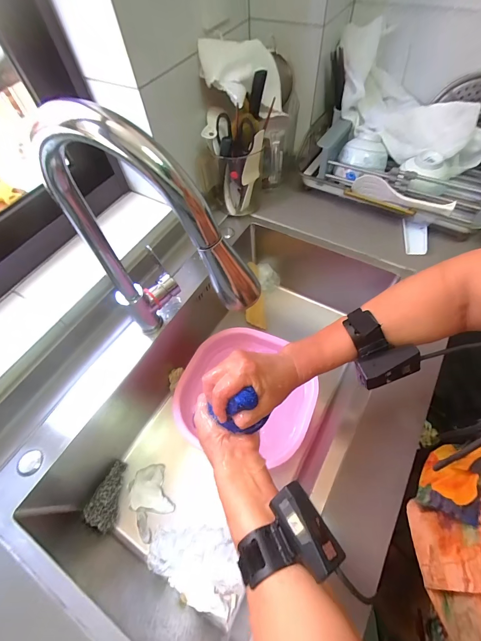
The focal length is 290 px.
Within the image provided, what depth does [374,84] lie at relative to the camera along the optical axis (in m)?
0.669

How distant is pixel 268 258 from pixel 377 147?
35.1 centimetres

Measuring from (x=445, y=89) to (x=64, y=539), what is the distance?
1.158m

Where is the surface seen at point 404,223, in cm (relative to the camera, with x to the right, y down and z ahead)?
(38.0, -22.5, 67.2)

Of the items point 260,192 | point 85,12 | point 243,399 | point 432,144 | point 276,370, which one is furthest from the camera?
point 260,192

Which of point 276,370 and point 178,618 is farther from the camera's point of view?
point 178,618

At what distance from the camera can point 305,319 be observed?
84.0cm

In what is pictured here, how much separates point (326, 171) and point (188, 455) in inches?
28.41

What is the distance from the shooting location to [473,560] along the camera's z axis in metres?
0.262

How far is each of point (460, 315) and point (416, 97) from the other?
2.232 ft

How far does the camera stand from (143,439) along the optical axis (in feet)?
2.078

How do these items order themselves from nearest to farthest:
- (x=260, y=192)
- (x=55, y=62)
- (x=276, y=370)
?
(x=276, y=370) → (x=55, y=62) → (x=260, y=192)

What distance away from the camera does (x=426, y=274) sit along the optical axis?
0.341 metres

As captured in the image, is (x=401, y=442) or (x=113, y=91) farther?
(x=113, y=91)

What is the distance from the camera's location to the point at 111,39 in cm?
42.5

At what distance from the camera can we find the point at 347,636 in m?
0.223

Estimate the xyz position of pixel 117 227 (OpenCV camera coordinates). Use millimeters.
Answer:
(-269, -203, 634)

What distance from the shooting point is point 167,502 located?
0.570 meters

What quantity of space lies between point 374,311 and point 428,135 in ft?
1.699

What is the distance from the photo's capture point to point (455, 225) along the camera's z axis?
58.8 centimetres

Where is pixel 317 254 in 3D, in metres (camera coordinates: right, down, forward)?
(0.224, -0.193, 0.844)

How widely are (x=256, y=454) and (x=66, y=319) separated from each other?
1.319 ft

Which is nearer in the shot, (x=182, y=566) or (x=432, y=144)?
(x=182, y=566)
